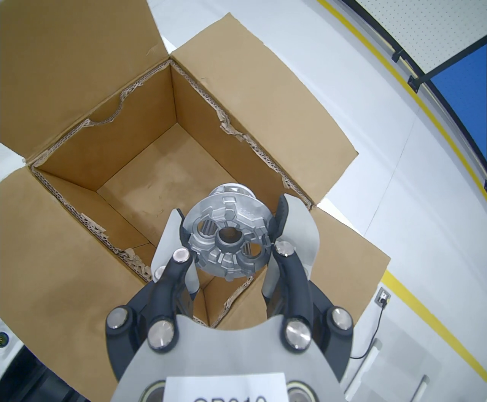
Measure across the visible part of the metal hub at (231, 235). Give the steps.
Physical size ≈ 5.5 cm
Opposite edges: (201, 200), (259, 269)
Apparent size = sqrt((259 - 201)^2 + (269 - 200)^2) = 90 px
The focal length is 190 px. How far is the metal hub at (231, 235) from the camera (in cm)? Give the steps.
Distance = focal length * physical size / apparent size = 190 * 5.5 / 90 = 11.6 cm
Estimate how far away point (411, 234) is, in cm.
130.9
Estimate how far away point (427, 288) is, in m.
1.282
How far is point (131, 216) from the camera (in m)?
0.362
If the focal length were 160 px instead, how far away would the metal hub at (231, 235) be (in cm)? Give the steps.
Distance = focal length * physical size / apparent size = 160 * 5.5 / 90 = 9.8 cm
